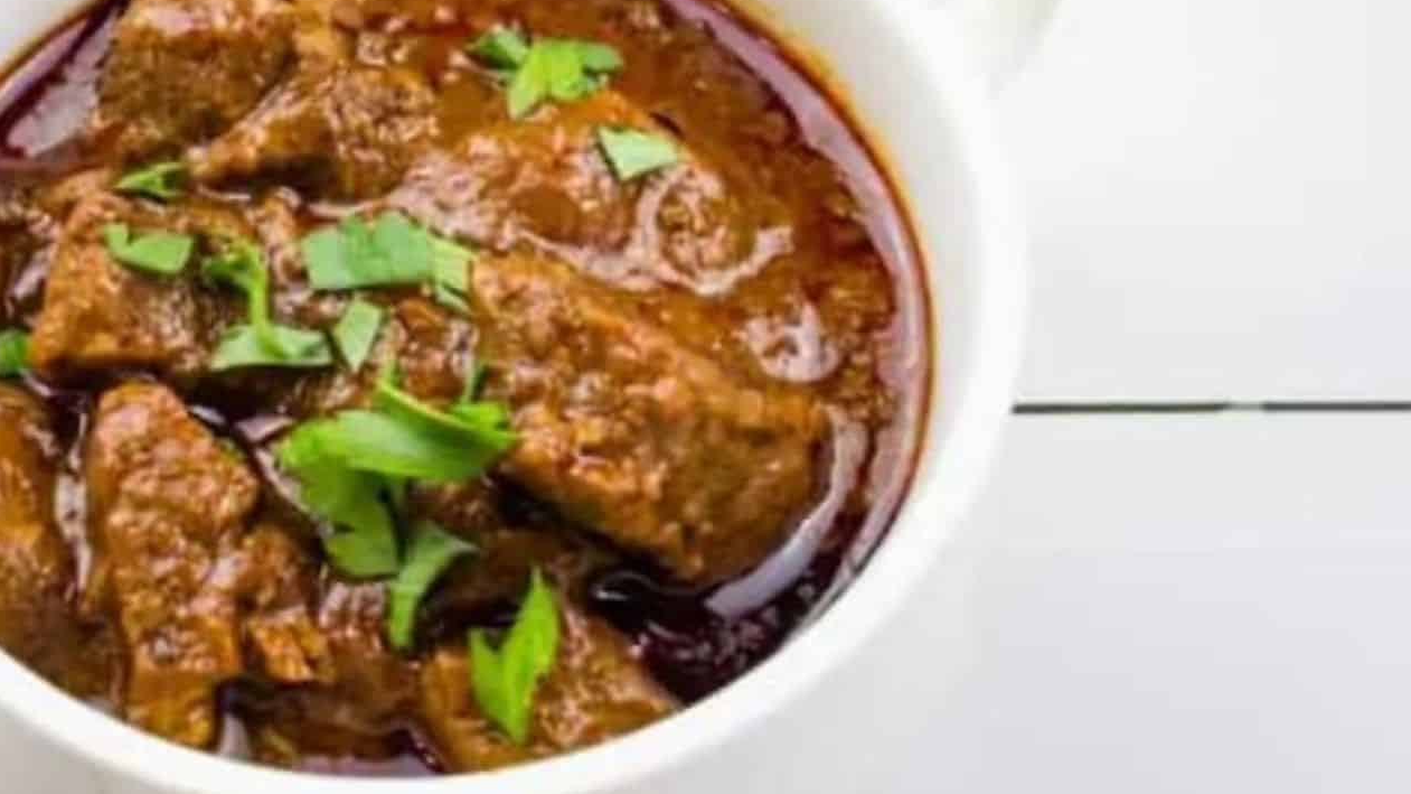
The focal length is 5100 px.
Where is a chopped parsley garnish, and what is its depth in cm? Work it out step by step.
Pixel: (384, 466)
Edge pixels: (309, 507), (500, 403)
Size in pixels = √((500 - 309)² + (507 - 403)²) = 217 px
Actual size ≈ 2.1 cm
Depth = focal length × actual size / size in pixels = 5100 × 2.1 / 217 = 49.4 cm
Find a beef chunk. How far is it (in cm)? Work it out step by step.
Pixel: (596, 206)
Edge pixels: (414, 167), (790, 239)
Size in pixels = √((790 - 414)² + (239 - 167)²) = 383 px
Actual size ≈ 4.0 cm
Depth = focal length × actual size / size in pixels = 5100 × 4.0 / 383 = 53.3 cm
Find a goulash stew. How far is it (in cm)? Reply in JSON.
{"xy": [402, 344], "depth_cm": 51.3}
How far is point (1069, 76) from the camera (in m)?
0.646
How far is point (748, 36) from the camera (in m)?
0.554
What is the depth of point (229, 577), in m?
0.504
